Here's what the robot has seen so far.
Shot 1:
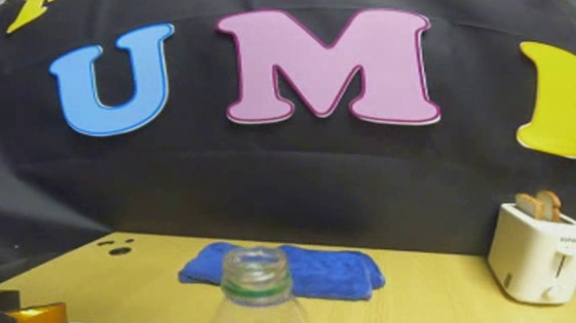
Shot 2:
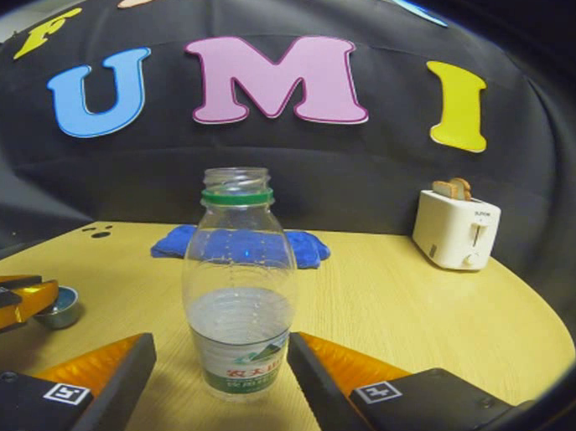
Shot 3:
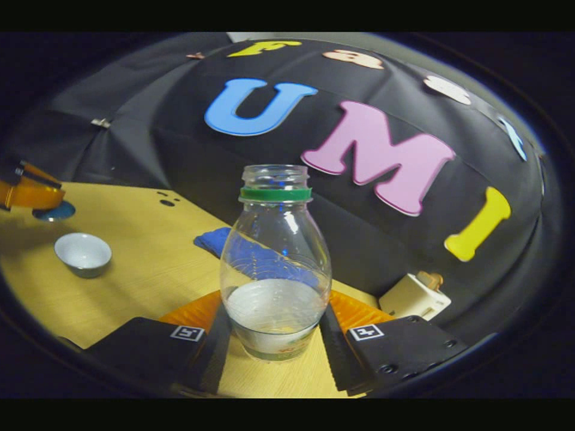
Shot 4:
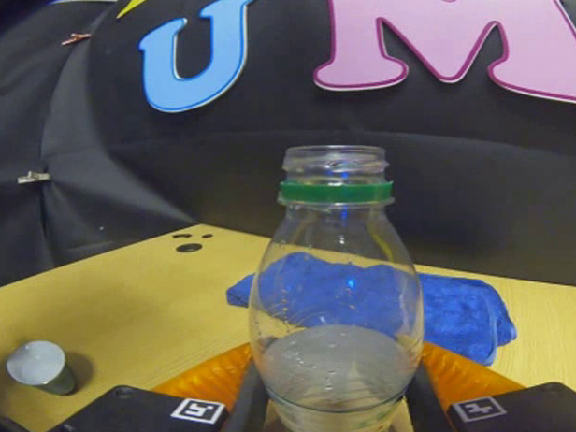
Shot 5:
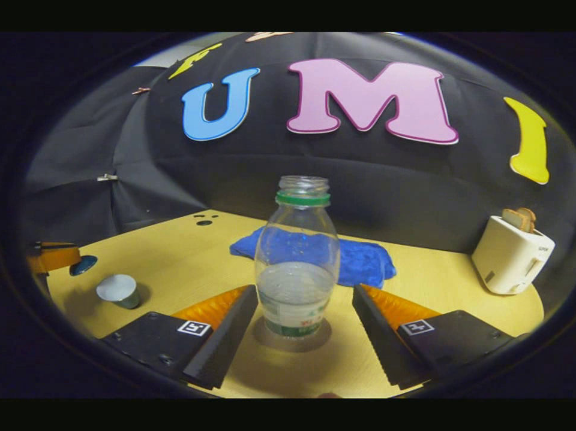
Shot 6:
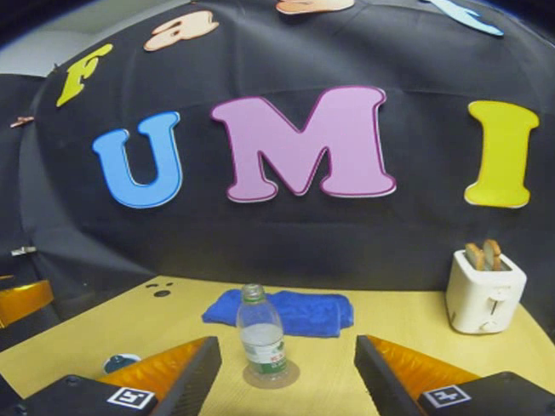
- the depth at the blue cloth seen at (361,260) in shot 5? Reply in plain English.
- The camera is 34.9 centimeters from the blue cloth seen at (361,260) in shot 5.
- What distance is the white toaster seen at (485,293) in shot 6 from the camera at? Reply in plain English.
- The camera is 35.5 centimeters from the white toaster seen at (485,293) in shot 6.
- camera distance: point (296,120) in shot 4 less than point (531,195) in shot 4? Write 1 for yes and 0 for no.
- 0
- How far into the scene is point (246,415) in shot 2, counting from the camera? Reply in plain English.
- Close to 16.6 centimeters.
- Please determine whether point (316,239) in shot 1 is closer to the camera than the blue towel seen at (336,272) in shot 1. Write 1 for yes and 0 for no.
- 0
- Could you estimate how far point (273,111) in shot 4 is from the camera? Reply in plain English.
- About 43.5 centimeters.
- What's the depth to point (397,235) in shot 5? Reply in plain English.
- Looks like 43.1 centimeters.
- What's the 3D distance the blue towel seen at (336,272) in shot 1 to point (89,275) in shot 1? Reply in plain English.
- Close to 49.8 centimeters.
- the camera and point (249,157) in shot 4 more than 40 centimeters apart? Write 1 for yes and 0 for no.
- 1
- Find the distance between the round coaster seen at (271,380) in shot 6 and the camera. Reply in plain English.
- It's about 35.5 centimeters away.
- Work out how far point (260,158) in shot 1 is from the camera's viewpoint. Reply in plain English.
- Its depth is about 63.7 centimeters.
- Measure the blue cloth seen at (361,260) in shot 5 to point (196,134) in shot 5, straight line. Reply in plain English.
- They're about 63.5 centimeters apart.
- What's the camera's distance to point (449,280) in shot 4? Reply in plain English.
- 35.3 centimeters, roughly.
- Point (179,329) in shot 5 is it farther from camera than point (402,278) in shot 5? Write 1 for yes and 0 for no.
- 0
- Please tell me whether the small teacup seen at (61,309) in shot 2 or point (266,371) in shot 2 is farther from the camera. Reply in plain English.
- It's the small teacup seen at (61,309) in shot 2.
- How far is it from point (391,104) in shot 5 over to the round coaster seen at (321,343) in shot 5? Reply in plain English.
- They're about 48.6 centimeters apart.
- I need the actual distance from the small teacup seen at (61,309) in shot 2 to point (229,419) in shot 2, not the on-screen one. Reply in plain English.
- 25.7 centimeters or so.
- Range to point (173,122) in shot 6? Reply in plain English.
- Estimated at 62.1 centimeters.
